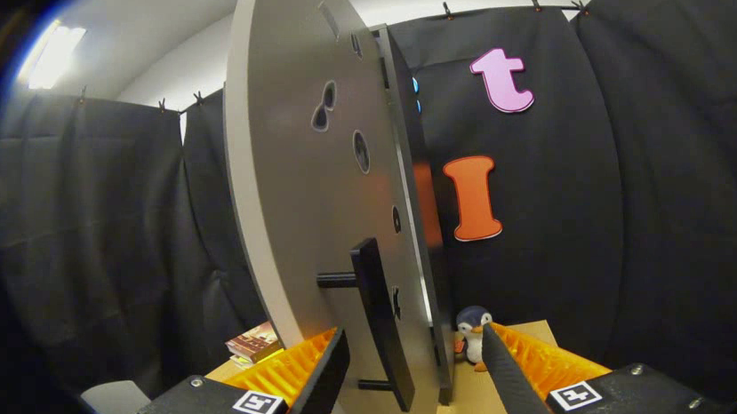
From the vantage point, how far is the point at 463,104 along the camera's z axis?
0.838 metres

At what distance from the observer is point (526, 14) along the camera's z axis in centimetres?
72.1

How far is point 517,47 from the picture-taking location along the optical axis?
0.754m

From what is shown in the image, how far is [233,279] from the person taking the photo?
1196 mm

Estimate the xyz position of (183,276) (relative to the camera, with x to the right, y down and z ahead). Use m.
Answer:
(-0.872, 0.357, 1.117)

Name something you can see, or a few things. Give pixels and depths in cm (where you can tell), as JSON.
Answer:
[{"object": "small penguin toy", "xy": [472, 333], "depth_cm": 59.7}, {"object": "grey shoe cabinet door", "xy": [298, 172]}]

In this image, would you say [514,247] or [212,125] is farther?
[212,125]

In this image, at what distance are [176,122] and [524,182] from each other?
1.686 metres

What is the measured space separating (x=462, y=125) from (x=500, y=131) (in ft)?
0.393

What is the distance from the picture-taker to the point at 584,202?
72.0 centimetres

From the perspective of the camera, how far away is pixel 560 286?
76.0cm

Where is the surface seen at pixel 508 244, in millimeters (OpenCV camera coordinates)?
(427, 135, 818)

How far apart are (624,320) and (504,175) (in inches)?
30.05

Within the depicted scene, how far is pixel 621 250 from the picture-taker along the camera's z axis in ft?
2.211

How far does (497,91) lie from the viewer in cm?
79.4

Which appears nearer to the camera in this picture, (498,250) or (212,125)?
(498,250)

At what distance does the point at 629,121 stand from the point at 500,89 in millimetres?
458

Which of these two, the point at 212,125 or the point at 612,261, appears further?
the point at 212,125
